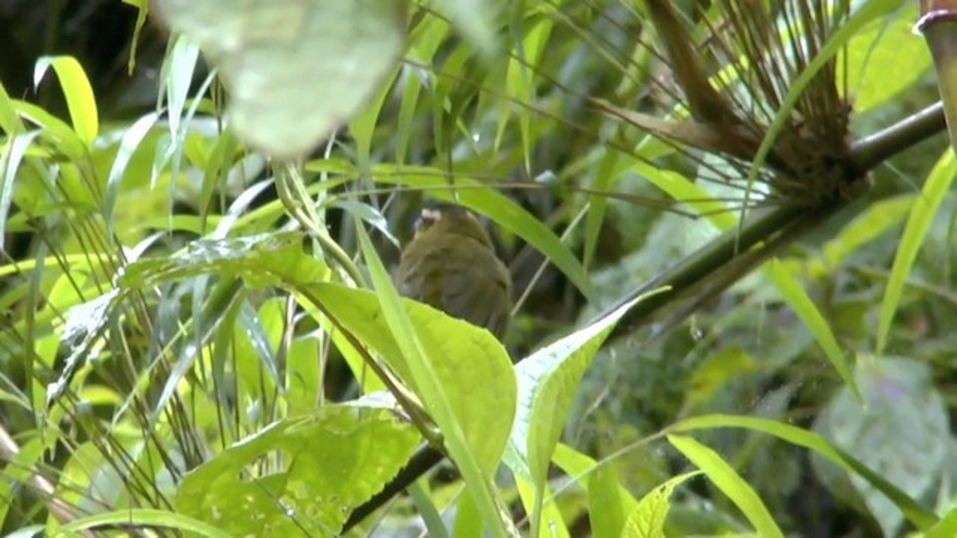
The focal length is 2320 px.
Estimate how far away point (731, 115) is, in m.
0.936
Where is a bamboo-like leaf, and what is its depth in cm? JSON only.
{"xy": [812, 320], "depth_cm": 101.6}
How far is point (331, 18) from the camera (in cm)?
52.0
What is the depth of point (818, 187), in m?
0.945
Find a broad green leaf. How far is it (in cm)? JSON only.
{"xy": [818, 449], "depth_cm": 92.9}
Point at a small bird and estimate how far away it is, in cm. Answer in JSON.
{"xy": [456, 268], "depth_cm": 106.3}
